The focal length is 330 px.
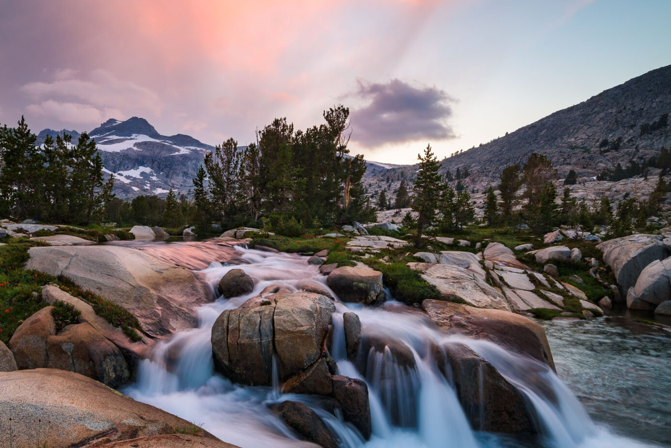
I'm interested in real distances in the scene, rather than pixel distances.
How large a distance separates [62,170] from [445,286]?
44.7m

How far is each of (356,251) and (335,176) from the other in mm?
23876

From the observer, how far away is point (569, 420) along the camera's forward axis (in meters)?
10.1

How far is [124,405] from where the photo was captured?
17.0 feet

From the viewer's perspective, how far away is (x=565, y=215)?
5516 cm

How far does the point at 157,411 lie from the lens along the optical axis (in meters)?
5.54

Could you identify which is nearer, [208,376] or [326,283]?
[208,376]

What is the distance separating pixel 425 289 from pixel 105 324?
12.7 m

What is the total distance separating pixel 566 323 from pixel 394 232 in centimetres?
2382

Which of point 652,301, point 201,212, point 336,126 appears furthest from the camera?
point 336,126

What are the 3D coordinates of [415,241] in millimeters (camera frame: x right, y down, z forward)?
(6851, 1950, 33001)

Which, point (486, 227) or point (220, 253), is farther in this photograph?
point (486, 227)

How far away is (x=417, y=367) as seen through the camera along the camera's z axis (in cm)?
1025

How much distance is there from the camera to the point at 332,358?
386 inches

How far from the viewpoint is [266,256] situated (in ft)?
73.7

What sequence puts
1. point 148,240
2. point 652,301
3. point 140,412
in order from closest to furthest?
point 140,412 < point 652,301 < point 148,240

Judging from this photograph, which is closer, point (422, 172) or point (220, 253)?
point (220, 253)

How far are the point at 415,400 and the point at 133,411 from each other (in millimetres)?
7639

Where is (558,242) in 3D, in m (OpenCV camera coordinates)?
(22.08, 2.42, 39.60)

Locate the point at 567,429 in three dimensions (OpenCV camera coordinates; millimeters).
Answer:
(6071, 5664, 9869)

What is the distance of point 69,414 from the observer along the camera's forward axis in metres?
4.12

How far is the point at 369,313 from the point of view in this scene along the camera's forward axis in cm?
1371

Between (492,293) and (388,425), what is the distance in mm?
11962
